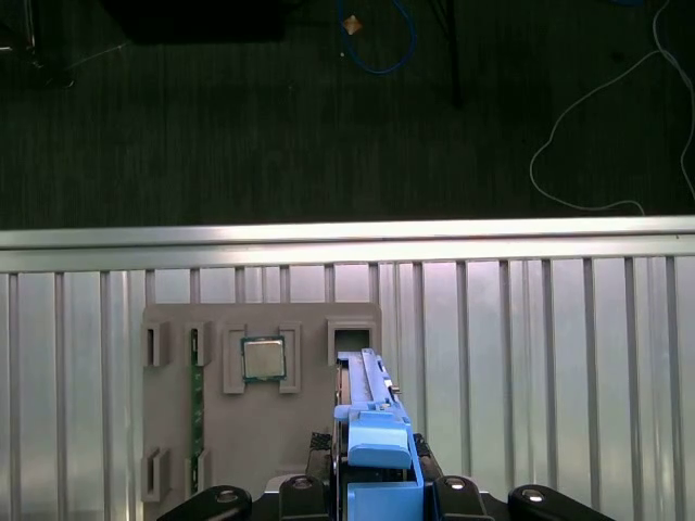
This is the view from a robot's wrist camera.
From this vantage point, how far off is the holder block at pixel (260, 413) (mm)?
368 mm.
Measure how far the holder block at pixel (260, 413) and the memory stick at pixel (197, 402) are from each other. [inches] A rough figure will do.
2 in.
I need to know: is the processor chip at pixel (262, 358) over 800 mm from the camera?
Nope.
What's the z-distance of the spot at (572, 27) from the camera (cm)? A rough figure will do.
125 cm.
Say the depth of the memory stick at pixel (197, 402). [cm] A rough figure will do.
36 cm.
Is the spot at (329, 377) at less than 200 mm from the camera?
Nope.
